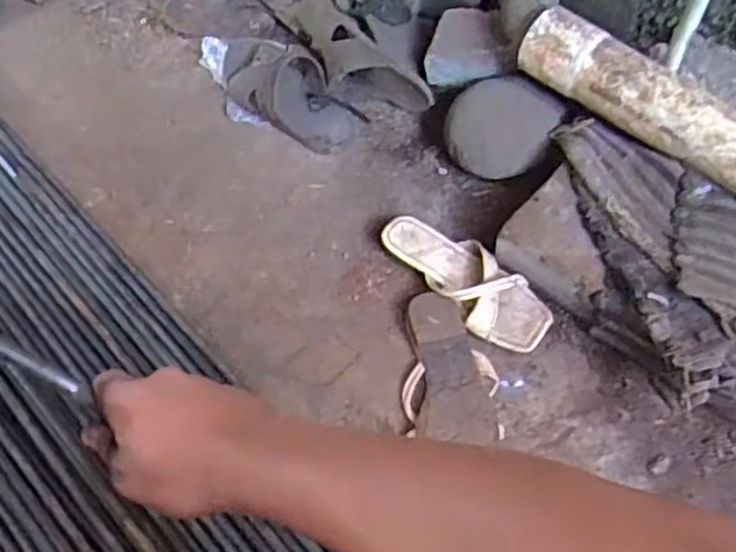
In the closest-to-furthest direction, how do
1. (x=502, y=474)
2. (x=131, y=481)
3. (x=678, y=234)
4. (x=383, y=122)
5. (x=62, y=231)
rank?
(x=502, y=474) → (x=131, y=481) → (x=678, y=234) → (x=62, y=231) → (x=383, y=122)

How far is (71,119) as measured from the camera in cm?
111.3

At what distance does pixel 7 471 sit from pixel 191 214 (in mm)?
404

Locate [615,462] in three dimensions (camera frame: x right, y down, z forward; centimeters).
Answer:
(27.4, 20.7, 80.0)

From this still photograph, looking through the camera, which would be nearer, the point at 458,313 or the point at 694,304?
the point at 694,304

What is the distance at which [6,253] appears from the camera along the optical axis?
0.963 metres

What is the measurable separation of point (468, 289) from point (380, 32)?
0.510 m

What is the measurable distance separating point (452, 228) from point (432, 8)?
1.350ft

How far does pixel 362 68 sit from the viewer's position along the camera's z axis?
111.1cm

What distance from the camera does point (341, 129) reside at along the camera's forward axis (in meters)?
1.091

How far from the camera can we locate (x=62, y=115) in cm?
111.8

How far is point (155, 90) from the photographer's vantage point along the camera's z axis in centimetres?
115.3

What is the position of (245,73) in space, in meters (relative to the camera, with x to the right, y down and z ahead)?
(-0.189, -0.310, 1.111)

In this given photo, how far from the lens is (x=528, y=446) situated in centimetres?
81.1

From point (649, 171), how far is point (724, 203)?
0.313 feet

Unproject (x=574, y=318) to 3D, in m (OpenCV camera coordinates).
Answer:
(0.252, 0.052, 0.883)

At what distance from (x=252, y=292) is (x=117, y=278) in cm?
17.8

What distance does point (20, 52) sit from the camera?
47.00 inches

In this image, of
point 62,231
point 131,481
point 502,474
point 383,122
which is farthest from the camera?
point 383,122

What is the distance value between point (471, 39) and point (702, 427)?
61.5 cm

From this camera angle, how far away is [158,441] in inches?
14.51

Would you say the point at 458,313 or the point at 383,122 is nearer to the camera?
the point at 458,313

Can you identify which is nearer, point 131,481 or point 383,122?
point 131,481
